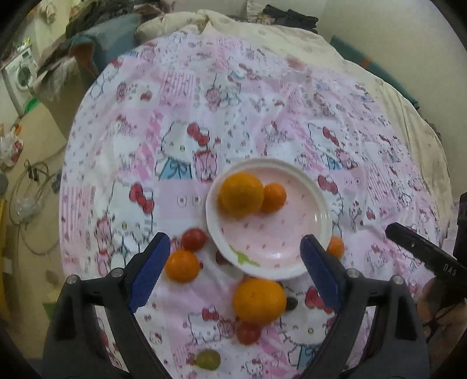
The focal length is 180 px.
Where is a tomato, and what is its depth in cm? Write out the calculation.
Pixel: (193, 238)
Edge pixels: (182, 235), (205, 243)
Size in pixels = sqrt((205 - 182)**2 + (243 - 235)**2) = 24 px
Actual size ~ 3.1 cm
Distance = focal length * actual size / size in pixels = 180 * 3.1 / 24 = 23.2 cm
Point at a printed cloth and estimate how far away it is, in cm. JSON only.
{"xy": [187, 105], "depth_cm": 35.3}
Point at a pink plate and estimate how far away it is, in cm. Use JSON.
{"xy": [261, 244], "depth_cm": 25.4}
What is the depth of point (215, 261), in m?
0.23
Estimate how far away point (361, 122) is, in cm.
47.9
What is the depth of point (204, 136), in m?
0.32
